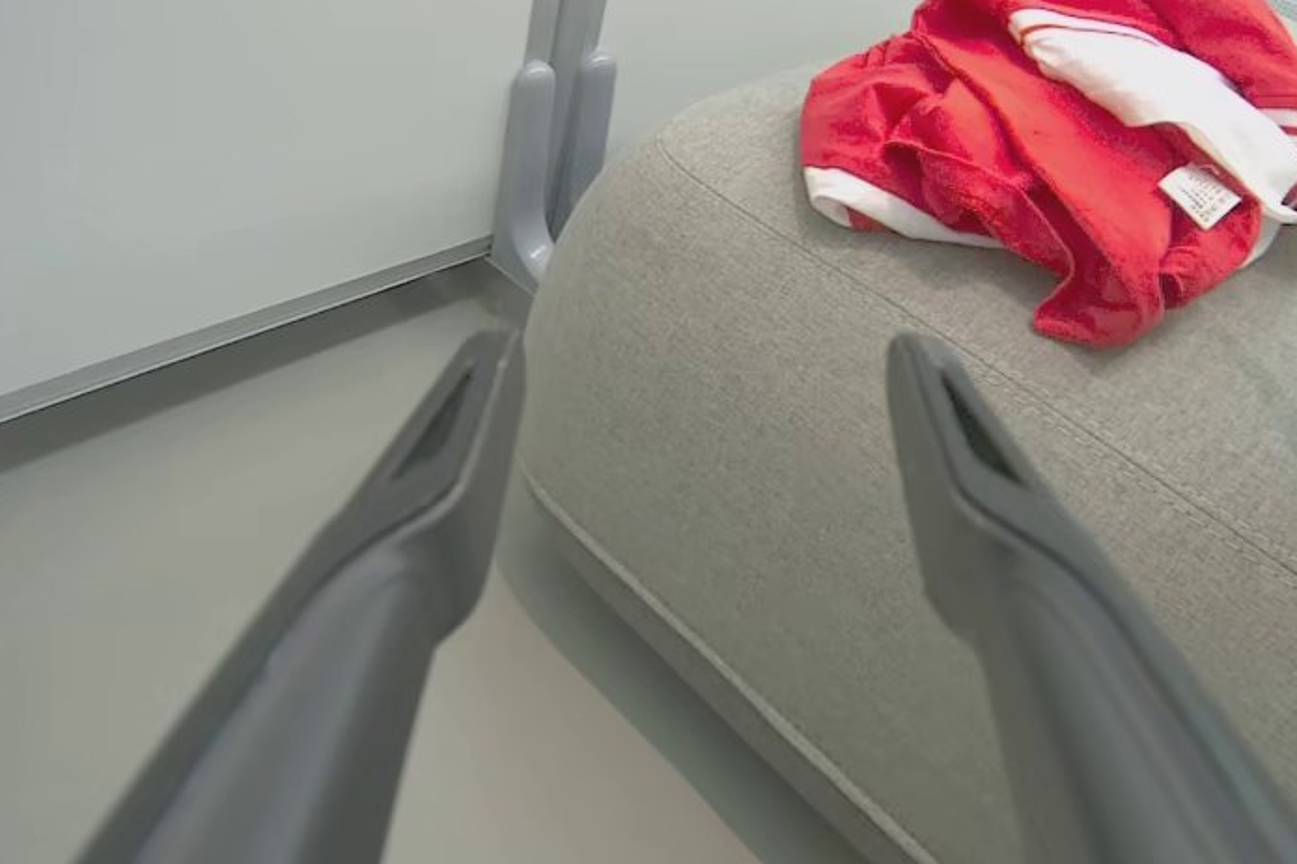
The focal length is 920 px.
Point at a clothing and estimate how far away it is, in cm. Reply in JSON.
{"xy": [973, 135], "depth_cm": 37.1}
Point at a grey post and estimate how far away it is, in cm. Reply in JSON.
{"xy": [575, 43], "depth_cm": 73.5}
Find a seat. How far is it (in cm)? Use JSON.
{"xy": [1253, 547], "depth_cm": 31.8}
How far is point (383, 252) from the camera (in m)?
0.706
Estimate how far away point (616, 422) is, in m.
0.463
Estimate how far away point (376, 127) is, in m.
0.634
